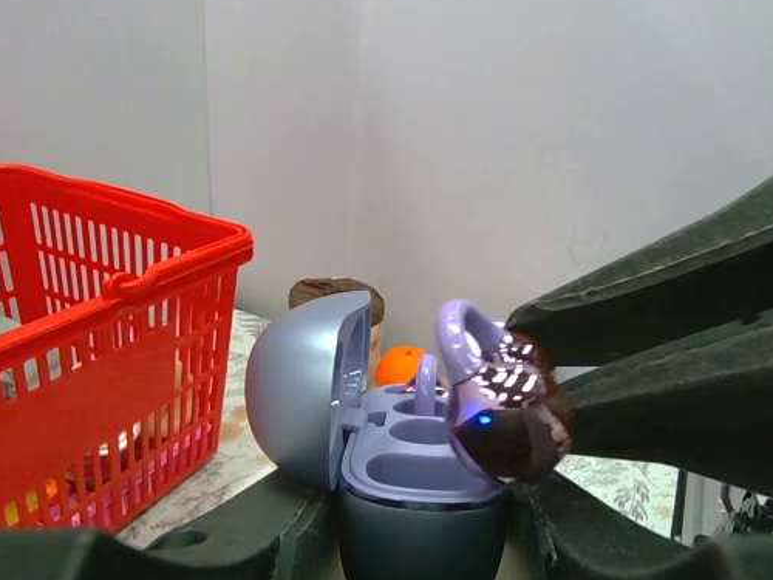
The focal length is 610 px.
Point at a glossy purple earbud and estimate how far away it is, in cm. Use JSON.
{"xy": [509, 409], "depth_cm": 8.3}
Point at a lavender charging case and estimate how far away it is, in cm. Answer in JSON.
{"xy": [422, 522], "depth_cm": 8.6}
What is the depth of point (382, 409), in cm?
10.8
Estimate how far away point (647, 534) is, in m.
0.080
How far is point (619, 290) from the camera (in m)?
0.096
